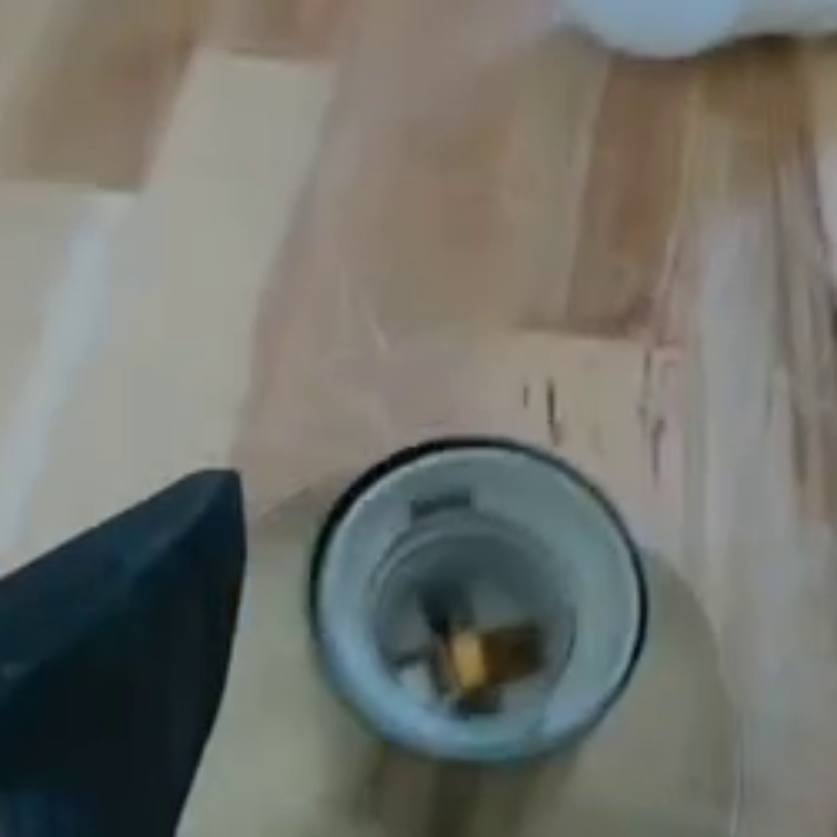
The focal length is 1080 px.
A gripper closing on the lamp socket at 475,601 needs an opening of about 4.0 centimeters.
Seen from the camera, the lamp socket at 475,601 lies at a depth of 13.1 centimeters.
